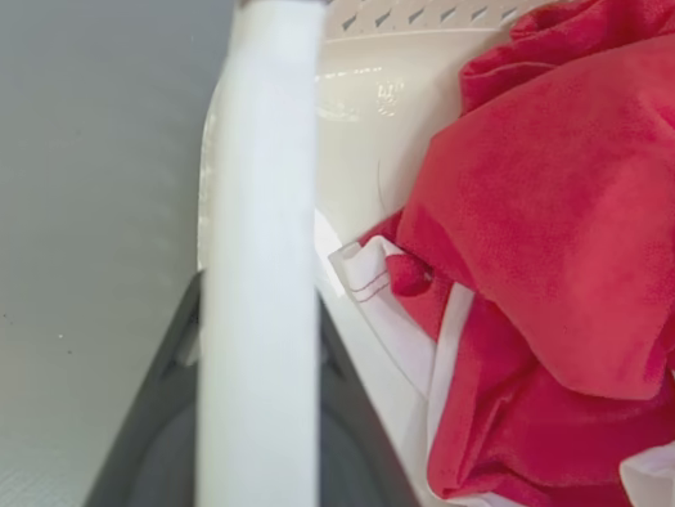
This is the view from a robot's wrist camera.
1. Camera distance of the spot at 625,259 in cm? Round it.
19
2. For the log: distance between the spot at 476,276 and the spot at 671,301 in cm? Round it.
5
3. Find the distance between the spot at 444,363 and the camera. Report lengths in cm. Round it.
23
